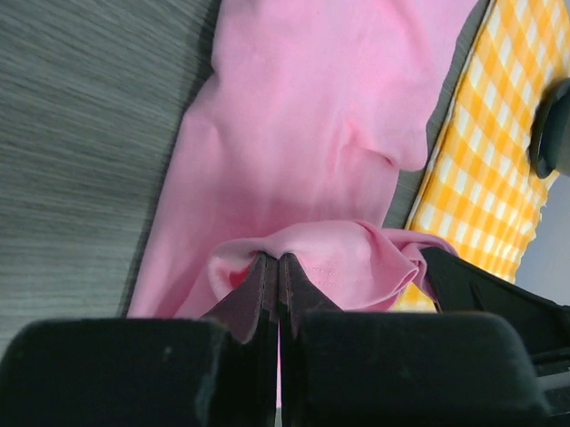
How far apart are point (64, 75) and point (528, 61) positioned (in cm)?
50.3

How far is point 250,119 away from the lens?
0.174 meters

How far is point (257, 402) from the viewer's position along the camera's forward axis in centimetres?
6.3

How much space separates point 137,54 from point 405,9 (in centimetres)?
17.4

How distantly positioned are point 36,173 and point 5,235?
0.027m

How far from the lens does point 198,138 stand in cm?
17.1

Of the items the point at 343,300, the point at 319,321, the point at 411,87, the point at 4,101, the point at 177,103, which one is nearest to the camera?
the point at 319,321

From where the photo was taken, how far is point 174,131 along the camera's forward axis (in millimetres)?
171

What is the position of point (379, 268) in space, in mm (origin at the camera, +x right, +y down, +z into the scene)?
(55, 32, 206)

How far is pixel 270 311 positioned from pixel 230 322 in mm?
12

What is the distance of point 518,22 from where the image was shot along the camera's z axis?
386 millimetres

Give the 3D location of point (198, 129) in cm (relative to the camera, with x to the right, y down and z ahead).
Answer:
(-4.1, -4.0, 17.0)

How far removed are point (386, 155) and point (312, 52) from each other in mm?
110

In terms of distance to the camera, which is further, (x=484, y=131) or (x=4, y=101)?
(x=484, y=131)

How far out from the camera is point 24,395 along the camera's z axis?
2.9cm

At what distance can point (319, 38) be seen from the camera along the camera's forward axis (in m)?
0.185

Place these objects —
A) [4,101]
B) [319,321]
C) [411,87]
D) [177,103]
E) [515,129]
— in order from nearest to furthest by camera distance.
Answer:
[319,321]
[4,101]
[177,103]
[411,87]
[515,129]

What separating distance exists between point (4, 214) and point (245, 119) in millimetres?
107

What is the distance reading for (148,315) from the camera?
6.95 inches

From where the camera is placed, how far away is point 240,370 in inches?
1.87

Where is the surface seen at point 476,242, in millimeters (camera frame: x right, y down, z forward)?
(254, 39, 470)

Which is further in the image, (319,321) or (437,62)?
(437,62)

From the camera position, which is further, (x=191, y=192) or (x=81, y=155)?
(x=191, y=192)
